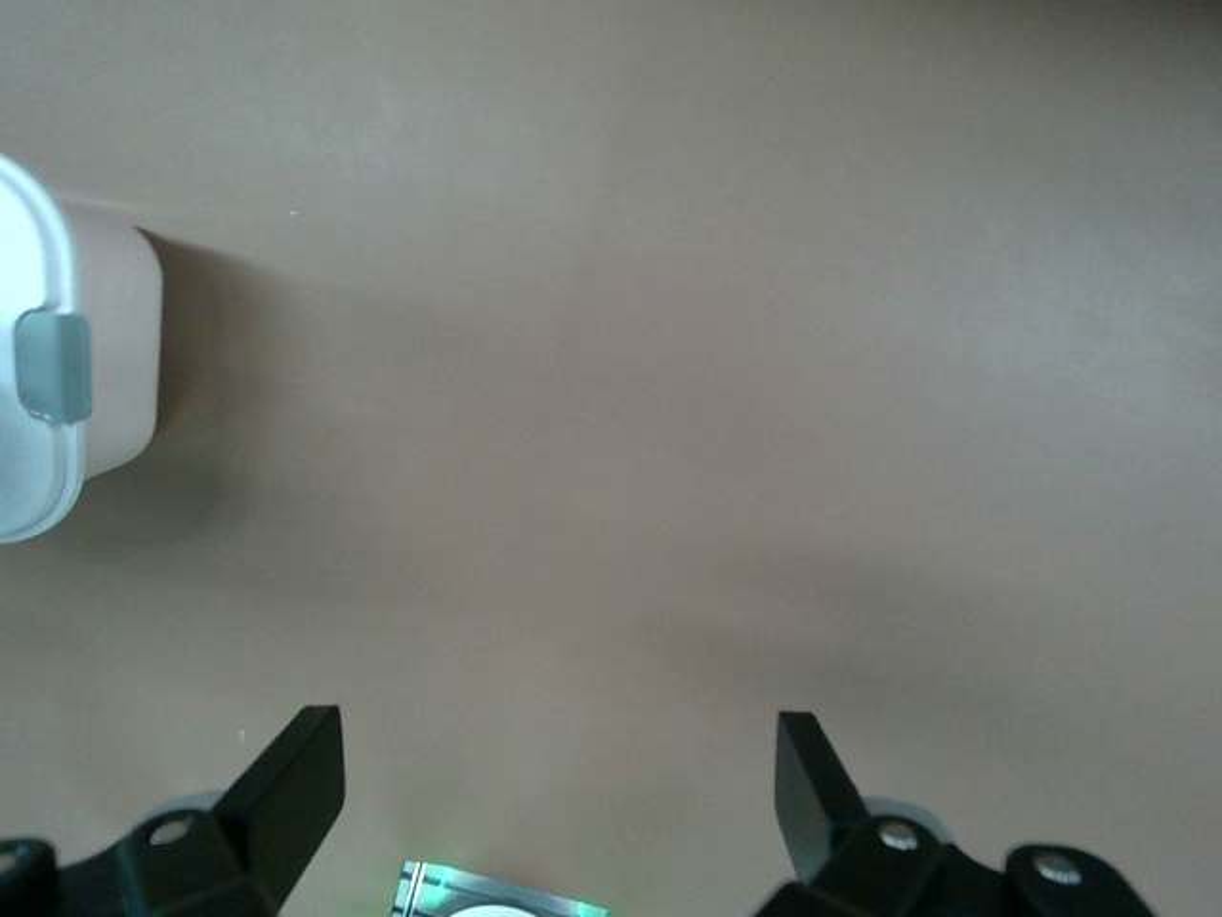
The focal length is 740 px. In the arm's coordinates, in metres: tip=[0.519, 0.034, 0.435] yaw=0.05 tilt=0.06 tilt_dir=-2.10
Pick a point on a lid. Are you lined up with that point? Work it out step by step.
Lid: pixel (44, 333)
Going straight down, the gripper lands at: (615, 445)
Error right in the picture ≈ -0.329 m
Error up in the picture ≈ 0.095 m
Picture right, in the arm's axes = (cos(yaw), sin(yaw)) = (cos(0.05), sin(0.05)) = (0.999, 0.050)
Picture up, in the arm's axes = (-sin(yaw), cos(yaw)) = (-0.050, 0.999)
Move = error right × picture right + error up × picture up = -0.329 × (0.999, 0.050) + 0.095 × (-0.050, 0.999) = (-0.333, 0.078) m
Target = tip + move = (0.519, 0.034) + (-0.333, 0.078) = (0.186, 0.112) m
Length of the move = √((-0.333)² + 0.078²) = 0.342 m
Lined up (within 0.02 m)? 0.342 ≥ 0.02, so no
